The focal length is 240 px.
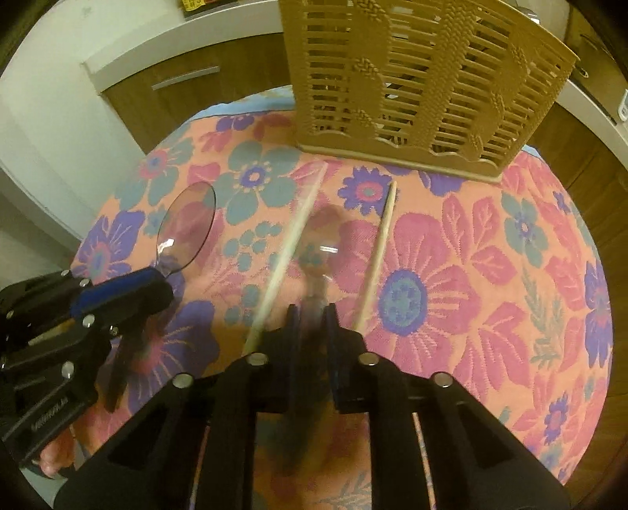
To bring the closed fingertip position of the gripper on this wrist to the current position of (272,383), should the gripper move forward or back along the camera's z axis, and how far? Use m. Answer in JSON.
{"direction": "back", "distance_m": 0.061}

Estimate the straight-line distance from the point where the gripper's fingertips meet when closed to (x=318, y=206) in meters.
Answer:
0.07

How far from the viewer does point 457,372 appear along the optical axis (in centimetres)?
11.0

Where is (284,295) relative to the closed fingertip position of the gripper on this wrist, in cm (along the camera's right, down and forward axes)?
(-1.7, -1.4, 0.6)

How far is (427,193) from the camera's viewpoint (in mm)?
157

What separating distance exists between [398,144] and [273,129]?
109mm

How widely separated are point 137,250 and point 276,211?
0.380 ft

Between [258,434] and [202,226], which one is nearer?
[258,434]

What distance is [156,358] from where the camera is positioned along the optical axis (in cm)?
12.2

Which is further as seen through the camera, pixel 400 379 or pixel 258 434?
pixel 258 434

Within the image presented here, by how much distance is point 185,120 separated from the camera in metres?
0.36

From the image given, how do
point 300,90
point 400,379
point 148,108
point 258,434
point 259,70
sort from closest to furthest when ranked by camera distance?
point 400,379
point 258,434
point 300,90
point 259,70
point 148,108

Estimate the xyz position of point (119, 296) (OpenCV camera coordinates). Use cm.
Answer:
(-9.3, 2.0, 8.7)

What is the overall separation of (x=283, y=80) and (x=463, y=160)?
0.922ft

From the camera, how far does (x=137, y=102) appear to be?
30.3 cm

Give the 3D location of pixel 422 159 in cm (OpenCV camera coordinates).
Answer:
(8.2, -7.3, 15.9)

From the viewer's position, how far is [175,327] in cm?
13.0

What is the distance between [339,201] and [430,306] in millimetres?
89

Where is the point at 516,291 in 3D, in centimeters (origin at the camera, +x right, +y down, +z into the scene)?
(14.4, 2.5, 12.4)

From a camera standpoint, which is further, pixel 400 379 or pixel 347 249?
pixel 347 249

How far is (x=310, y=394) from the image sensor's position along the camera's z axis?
0.11 metres

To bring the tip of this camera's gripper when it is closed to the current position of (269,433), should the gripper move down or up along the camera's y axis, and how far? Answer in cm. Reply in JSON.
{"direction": "down", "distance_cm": 6.1}

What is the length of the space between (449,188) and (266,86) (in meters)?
0.30

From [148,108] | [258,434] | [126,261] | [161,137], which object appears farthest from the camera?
[161,137]

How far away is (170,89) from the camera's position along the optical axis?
0.947 feet

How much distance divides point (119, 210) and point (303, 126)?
0.18 m

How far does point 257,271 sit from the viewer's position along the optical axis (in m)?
0.14
